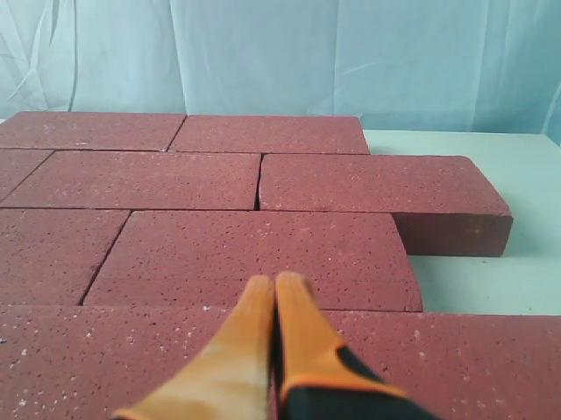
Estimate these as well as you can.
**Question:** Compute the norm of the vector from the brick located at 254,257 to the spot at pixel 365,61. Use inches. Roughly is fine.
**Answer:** 17 inches or so.

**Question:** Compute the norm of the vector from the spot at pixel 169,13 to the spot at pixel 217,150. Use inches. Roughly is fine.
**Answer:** 11 inches or so.

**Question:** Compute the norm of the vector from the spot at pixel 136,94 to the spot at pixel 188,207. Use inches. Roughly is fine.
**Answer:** 15 inches or so.

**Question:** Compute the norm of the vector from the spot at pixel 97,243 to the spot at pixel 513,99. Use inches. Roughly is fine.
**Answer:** 25 inches or so.

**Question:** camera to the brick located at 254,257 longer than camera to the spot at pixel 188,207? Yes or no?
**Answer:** No

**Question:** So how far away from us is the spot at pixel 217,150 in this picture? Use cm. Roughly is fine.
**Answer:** Maybe 51 centimeters.

